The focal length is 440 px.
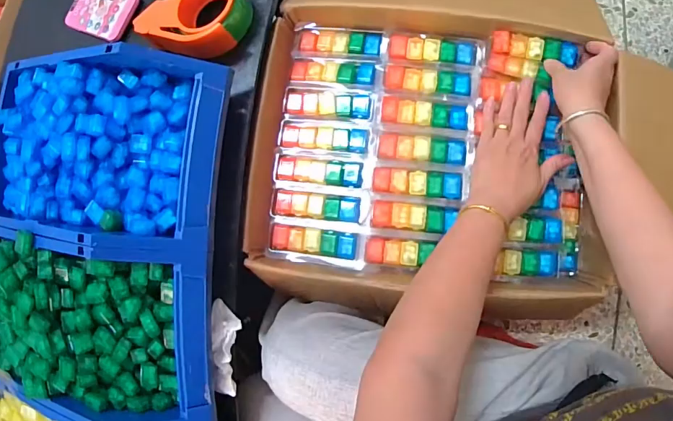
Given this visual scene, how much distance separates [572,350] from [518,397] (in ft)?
0.29

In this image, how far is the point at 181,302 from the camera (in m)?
0.45

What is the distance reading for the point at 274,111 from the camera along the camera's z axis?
1.773 ft

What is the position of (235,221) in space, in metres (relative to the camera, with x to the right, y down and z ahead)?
(-0.120, 0.013, 0.516)

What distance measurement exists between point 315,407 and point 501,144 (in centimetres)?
36.2

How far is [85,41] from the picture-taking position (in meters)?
0.55

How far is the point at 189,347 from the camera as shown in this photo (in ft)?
1.49

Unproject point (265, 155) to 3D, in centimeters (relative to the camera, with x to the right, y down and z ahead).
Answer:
(-8.9, -6.6, 54.1)

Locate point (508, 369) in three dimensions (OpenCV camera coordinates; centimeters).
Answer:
(18.2, 17.6, 43.6)

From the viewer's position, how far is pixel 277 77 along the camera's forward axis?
1.753 ft

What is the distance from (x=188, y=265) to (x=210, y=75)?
0.20 metres

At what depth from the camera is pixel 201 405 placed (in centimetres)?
45.4

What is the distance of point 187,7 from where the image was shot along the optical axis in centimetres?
47.3

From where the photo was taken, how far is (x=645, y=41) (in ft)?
2.63

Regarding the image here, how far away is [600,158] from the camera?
369 mm
